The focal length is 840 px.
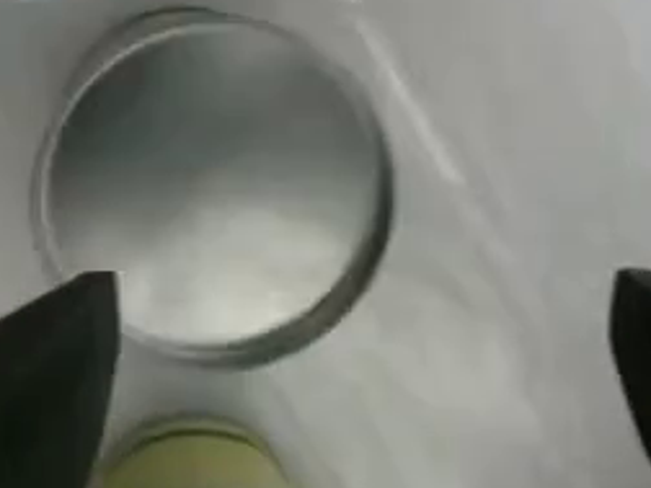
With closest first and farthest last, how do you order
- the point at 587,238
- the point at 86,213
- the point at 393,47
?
the point at 86,213 → the point at 393,47 → the point at 587,238

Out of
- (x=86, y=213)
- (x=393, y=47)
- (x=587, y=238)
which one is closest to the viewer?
(x=86, y=213)

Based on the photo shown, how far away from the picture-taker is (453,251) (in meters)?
0.278

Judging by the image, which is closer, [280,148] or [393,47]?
[280,148]

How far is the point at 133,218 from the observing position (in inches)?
6.49

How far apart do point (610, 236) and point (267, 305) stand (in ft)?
0.512

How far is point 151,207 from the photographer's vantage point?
166 millimetres

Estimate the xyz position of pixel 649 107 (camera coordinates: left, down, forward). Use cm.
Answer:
(-10.8, -4.6, 27.9)

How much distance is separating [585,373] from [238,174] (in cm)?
18.2

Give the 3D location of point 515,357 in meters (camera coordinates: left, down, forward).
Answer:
(-0.065, 0.039, 0.295)

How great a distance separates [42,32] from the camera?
0.230m

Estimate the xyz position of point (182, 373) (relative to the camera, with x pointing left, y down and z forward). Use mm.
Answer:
(46, 41, 269)

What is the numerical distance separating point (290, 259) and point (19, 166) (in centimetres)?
10.5

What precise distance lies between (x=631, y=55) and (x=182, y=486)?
0.634 ft

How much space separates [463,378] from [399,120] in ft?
0.307

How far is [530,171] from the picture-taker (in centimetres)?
27.7

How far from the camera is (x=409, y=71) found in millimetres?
257

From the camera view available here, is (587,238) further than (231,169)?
Yes

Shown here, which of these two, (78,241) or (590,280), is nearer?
(78,241)

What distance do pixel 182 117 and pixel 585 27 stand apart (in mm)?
157

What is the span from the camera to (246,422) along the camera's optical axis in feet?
0.917

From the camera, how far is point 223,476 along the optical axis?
0.239 meters

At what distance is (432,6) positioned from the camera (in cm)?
25.3
